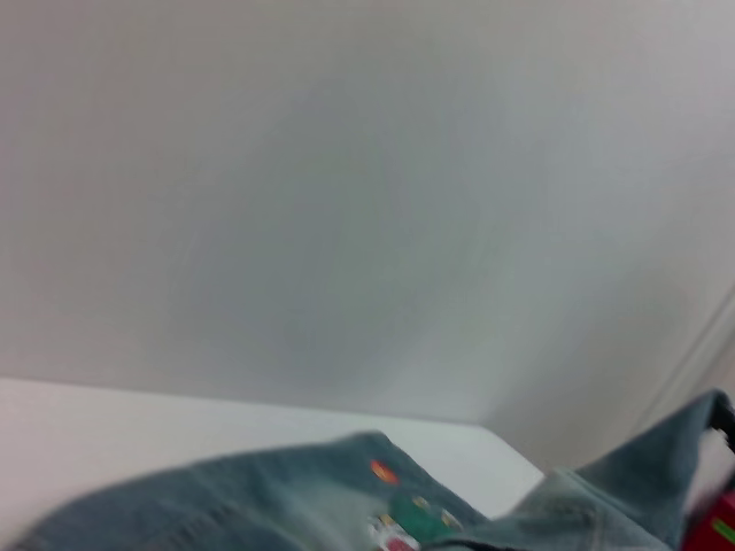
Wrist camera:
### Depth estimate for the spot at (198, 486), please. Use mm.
Somewhere near 427 millimetres.

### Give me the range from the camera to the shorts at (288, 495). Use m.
The shorts at (288, 495) sits about 0.477 metres away.

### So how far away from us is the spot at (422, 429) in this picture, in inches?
I'd estimate 30.1 inches.

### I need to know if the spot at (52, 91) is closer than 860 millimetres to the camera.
Yes

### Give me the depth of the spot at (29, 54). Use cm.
33.5 centimetres or so.

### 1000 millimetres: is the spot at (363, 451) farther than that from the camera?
No

